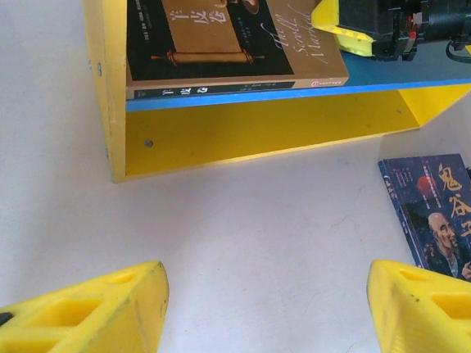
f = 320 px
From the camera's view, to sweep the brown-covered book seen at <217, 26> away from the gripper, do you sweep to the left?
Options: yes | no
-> yes
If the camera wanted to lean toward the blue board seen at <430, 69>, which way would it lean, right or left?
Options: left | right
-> right
